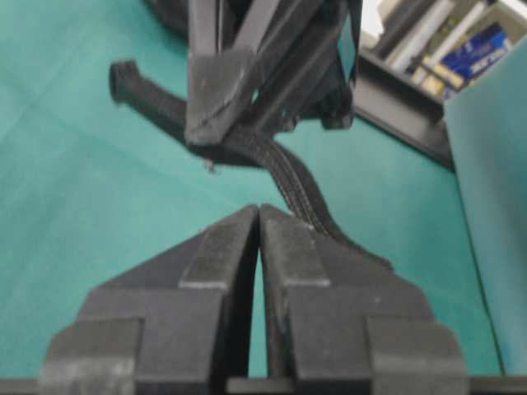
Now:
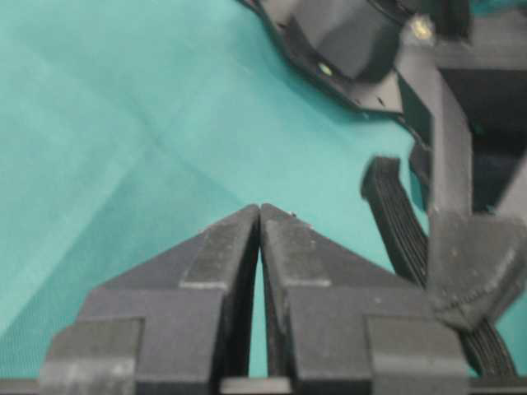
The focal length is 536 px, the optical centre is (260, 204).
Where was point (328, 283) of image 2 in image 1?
on the gripper
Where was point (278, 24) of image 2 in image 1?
out of view
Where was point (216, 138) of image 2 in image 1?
[95, 100]
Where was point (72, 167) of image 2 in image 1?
out of view
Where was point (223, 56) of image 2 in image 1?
[96, 27]
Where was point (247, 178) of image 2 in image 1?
[130, 132]
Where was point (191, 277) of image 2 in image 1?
on the gripper
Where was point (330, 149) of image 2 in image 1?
hidden
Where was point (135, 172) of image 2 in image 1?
[15, 136]
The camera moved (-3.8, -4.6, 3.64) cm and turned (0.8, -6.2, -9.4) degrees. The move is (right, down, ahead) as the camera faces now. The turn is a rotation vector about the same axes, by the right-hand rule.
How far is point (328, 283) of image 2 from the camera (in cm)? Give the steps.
Same point in image 1: it moves with the camera, so can't triangulate
Depth ≈ 8.9 cm
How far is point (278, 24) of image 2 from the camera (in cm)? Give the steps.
Same point in image 1: out of view, so can't triangulate
Depth ≈ 55.2 cm
